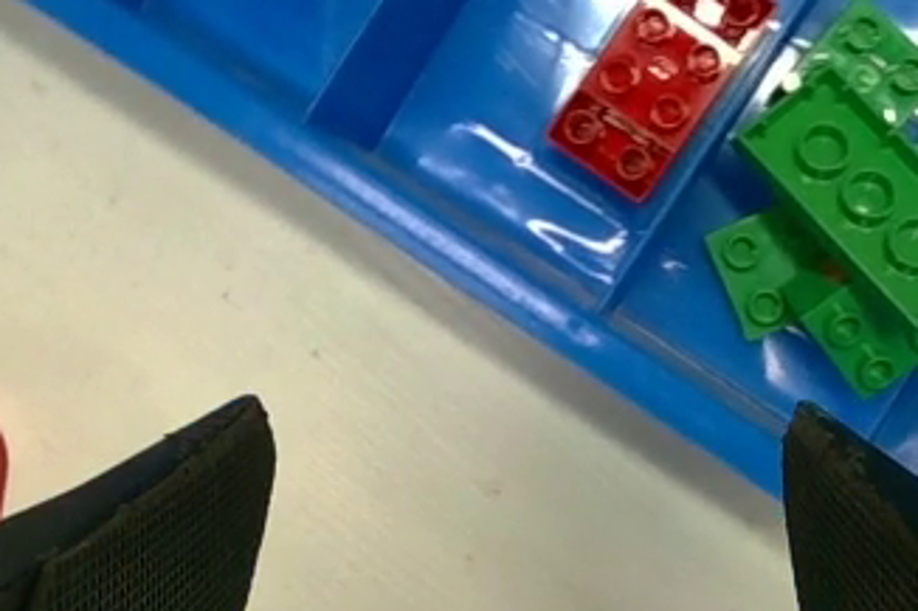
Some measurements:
(1) Check whether the end effector's approach axis comes within 3.5 centimeters of the red brick seen at x=660, y=63. Reply YES or NO.
Solution: NO
(2) What is the distance between the camera and the red brick seen at x=660, y=63, in cm? A rough figure will do. Number only.
Solution: 29
